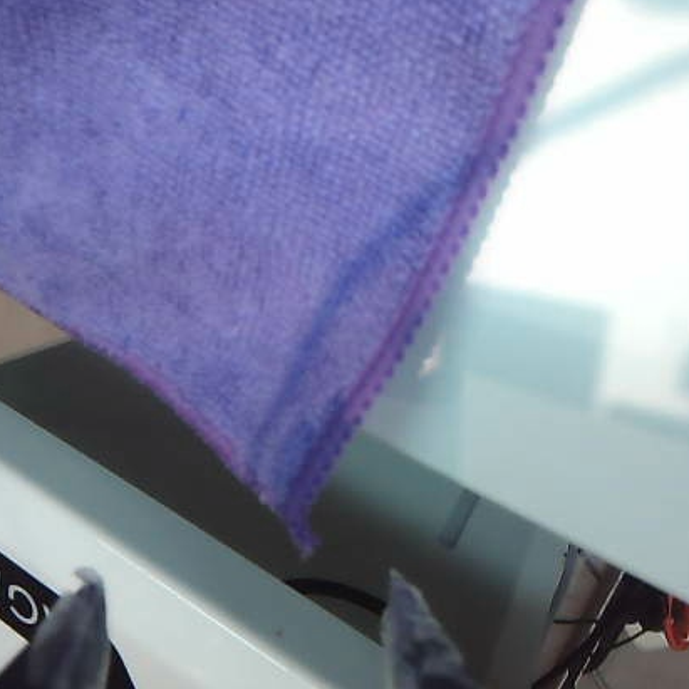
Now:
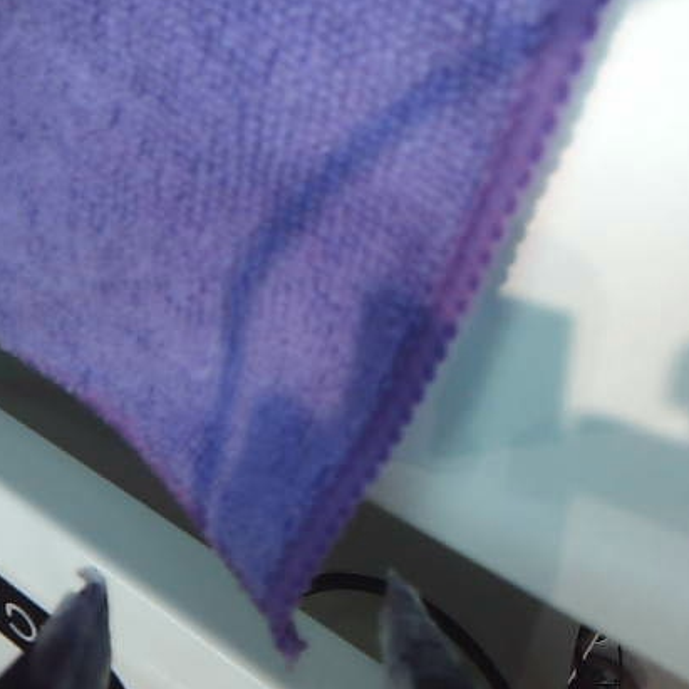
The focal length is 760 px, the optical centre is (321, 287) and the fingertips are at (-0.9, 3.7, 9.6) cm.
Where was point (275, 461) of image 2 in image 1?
[296, 393]
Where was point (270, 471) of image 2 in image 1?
[291, 402]
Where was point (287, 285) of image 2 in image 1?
[312, 249]
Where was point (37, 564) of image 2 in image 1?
[46, 547]
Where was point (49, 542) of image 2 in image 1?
[58, 524]
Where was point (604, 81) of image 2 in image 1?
[561, 81]
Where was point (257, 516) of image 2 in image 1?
[281, 435]
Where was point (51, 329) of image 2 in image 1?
[99, 300]
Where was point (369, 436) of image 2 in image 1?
[379, 359]
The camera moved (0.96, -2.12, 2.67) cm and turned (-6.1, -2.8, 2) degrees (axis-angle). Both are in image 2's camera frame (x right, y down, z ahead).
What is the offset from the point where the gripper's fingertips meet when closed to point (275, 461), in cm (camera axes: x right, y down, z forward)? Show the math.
Match in image 1: (296, 393)
Lens distortion: small
With the camera's turn undone = (296, 393) rotated by (6.1, 2.8, -2) degrees = (336, 312)
Parallax in y = 312 - 461 = -149 px
Pixels from centre = 312 - 287 = 25 px
Depth = (focal length * move down - pixels from centre * move ahead) / parallax = (760 * (-2.12) - 25 * 2.67) / (-149) = (-1611.2 - 66.75) / (-149) = -1677.95 / (-149) = 11.3 cm
Right of the camera = (x - centre x) * depth / focal length = (275 - 321) * 11.3 / 760 = -0.7 cm
Down from the camera = (y - centre y) * depth / focal length = (461 - 287) * 11.3 / 760 = 2.6 cm
From the fingertips = (right, down, depth) - fingertips = (-0.7, 2.6, 11.3) - (-0.9, 3.7, 9.6) = (0.2, -1.1, 1.7) cm
Would closing now pinch that exact spot? no
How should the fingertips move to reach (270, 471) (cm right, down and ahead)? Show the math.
Match in image 1: (291, 402)
Lens distortion: small
With the camera's turn undone = (291, 402) rotated by (6.1, 2.8, -2) degrees = (331, 321)
Parallax in y = 321 - 471 = -150 px
Pixels from centre = 321 - 287 = 34 px
Depth = (focal length * move down - pixels from centre * move ahead) / parallax = (760 * (-2.12) - 34 * 2.67) / (-150) = (-1611.2 - 90.78) / (-150) = -1701.98 / (-150) = 11.3 cm
Right of the camera = (x - centre x) * depth / focal length = (270 - 321) * 11.3 / 760 = -0.8 cm
Down from the camera = (y - centre y) * depth / focal length = (471 - 287) * 11.3 / 760 = 2.7 cm
From the fingertips = (right, down, depth) - fingertips = (-0.8, 2.7, 11.3) - (-0.9, 3.7, 9.6) = (0.1, -1.0, 1.7) cm
Would closing now pinch that exact spot? no
